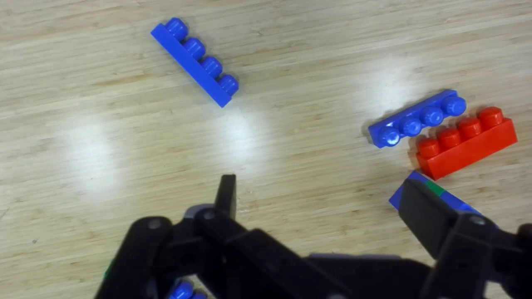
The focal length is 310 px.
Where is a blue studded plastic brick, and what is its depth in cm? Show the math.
Pixel: (185, 50)
Opposite edges: (163, 24), (231, 96)
Apparent span = √((231 − 163)² + (96 − 24)²) = 99 px
Real span ≈ 12.0 cm
Distance = focal length × real span / apparent span = 310 × 12.0 / 99 = 37.6 cm
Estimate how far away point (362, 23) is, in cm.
41.5
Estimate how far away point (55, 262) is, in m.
0.488
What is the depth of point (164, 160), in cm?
45.3
